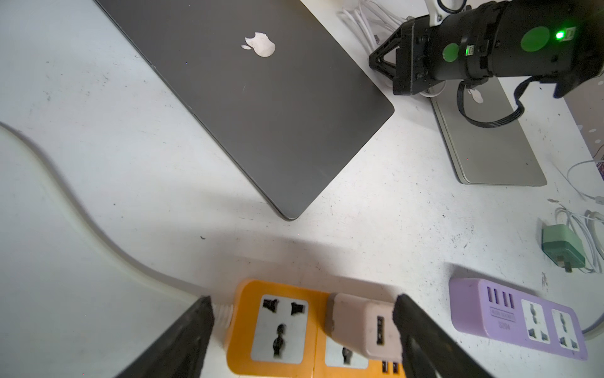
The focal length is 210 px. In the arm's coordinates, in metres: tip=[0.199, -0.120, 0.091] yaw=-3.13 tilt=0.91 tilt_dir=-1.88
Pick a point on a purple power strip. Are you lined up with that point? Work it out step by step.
Purple power strip: at (494, 311)
Going straight down, the gripper lands at: (272, 296)
Offset right in the image ≈ 0.217 m
Offset up in the image ≈ -0.020 m
Image right, in the arm's axes = (cos(yaw), sin(yaw)) = (cos(-3.13), sin(-3.13)) = (-1.000, -0.012)
Image up, in the arm's axes = (-sin(yaw), cos(yaw)) = (0.012, -1.000)
Move = offset right * image right + offset up * image up = 0.217 * (-1.000, -0.012) + (-0.020) * (0.012, -1.000) = (-0.217, 0.017) m
Goal = tip + move = (0.199, -0.120) + (-0.217, 0.017) = (-0.018, -0.103) m
Distance to move = sqrt((-0.217)^2 + 0.017^2) = 0.218 m
Lined up (within 0.02 m)? 0.218 >= 0.02, so no
